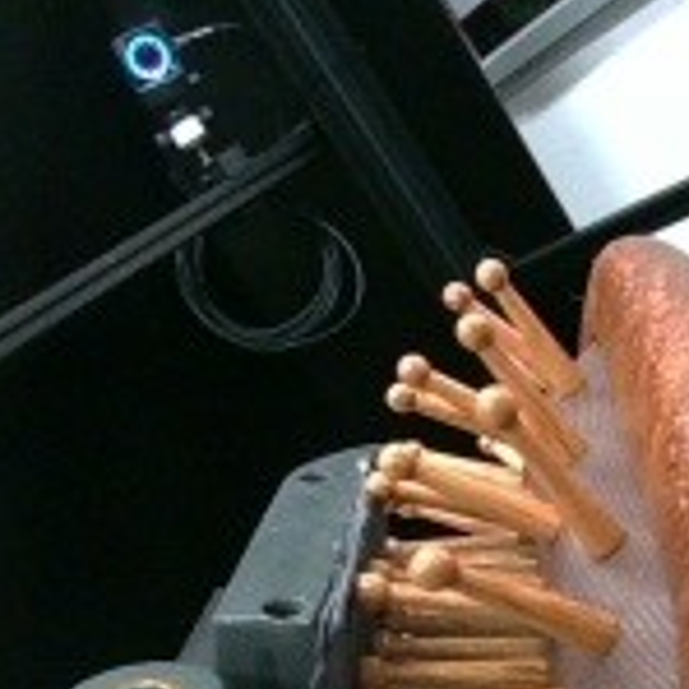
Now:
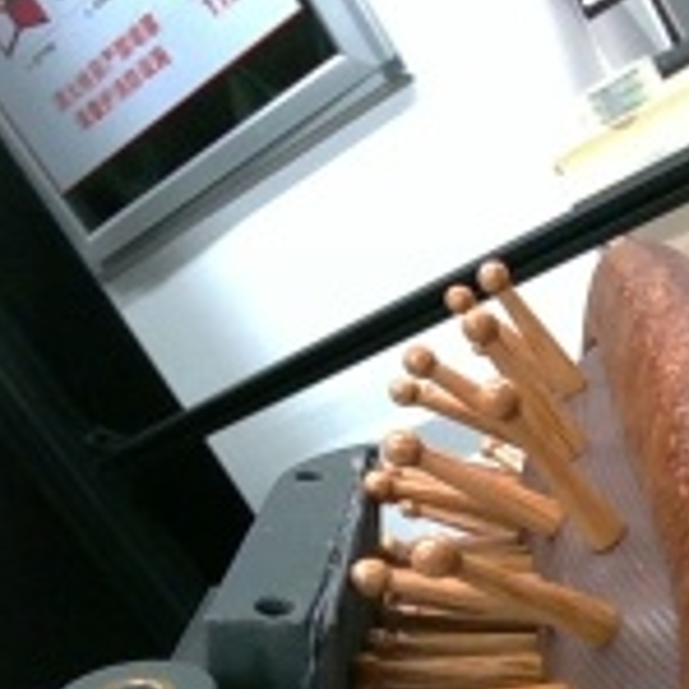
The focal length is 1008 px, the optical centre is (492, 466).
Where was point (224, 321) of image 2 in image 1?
[608, 144]
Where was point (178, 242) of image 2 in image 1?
[566, 65]
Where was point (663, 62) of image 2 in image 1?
out of view
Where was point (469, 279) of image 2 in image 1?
out of view
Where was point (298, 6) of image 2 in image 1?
out of view
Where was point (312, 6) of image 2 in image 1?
out of view
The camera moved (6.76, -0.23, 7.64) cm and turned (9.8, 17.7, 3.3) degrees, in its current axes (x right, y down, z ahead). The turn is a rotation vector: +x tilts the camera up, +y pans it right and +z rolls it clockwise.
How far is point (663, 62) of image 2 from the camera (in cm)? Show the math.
In image 1: out of view, so can't triangulate
Depth by eye ≈ 135.4 cm
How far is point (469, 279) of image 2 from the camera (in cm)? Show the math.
In image 1: out of view, so can't triangulate
Depth by eye ≈ 103.6 cm
